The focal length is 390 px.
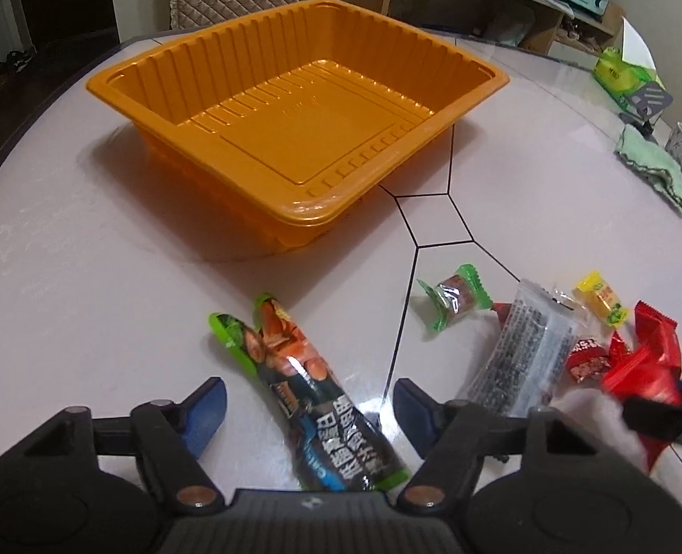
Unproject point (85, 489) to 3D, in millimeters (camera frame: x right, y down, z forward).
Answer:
(-47, 39, 52)

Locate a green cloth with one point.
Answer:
(653,167)

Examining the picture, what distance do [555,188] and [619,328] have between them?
14.1 centimetres

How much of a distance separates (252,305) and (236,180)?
0.074m

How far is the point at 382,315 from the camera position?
0.215 m

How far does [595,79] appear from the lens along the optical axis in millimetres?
569

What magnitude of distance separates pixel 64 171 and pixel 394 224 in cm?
25.8

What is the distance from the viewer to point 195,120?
285mm

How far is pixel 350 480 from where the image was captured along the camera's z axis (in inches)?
5.20

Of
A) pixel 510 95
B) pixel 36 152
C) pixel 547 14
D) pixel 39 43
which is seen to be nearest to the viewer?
pixel 36 152

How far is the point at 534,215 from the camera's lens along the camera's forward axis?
28.5cm

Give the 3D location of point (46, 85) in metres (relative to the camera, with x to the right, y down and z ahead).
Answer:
(-1.684, -1.153, 1.566)

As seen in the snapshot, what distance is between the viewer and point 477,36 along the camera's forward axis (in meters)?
1.151

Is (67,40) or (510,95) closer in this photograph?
(510,95)

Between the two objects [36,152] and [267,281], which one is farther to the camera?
[36,152]

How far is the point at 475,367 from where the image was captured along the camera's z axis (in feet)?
0.674

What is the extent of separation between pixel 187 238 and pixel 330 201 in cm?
11.0

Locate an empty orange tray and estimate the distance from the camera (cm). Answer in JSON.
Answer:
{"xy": [426, 122], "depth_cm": 21.1}

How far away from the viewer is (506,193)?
0.294m
